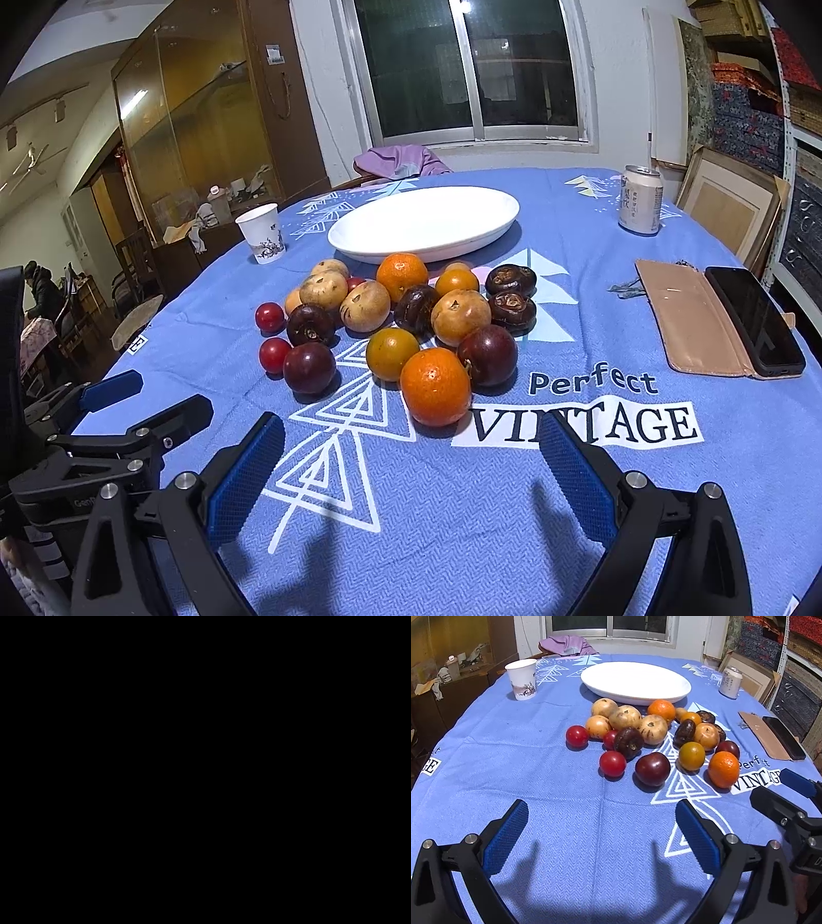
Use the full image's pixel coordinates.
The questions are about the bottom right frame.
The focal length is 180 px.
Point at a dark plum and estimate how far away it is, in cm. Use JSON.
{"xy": [652, 768], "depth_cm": 18.3}
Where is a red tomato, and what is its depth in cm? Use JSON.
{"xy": [612, 763], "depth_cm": 19.9}
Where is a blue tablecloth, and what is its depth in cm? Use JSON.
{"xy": [517, 763], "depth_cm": 22.2}
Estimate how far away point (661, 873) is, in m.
0.123
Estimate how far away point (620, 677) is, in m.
0.450
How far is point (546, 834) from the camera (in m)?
0.153
